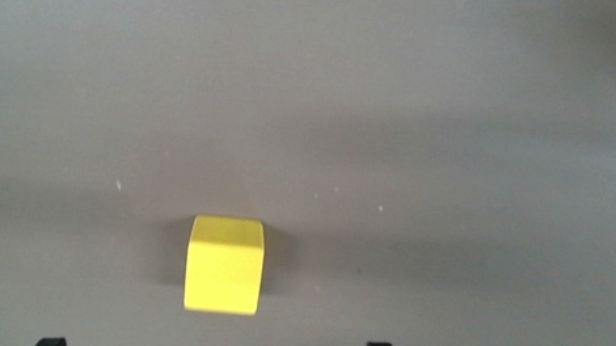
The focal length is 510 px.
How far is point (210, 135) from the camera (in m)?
0.359
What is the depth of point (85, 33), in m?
0.339
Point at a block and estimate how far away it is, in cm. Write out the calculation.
Pixel: (223, 266)
Opposite edges: (220, 312), (228, 218)
Size in the image = sqrt((228 - 220)^2 + (312 - 218)^2) = 94 px
True size ≈ 6.6 cm
Distance from the camera = focal length * true size / size in the image = 510 * 6.6 / 94 = 35.8 cm
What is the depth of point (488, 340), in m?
0.405
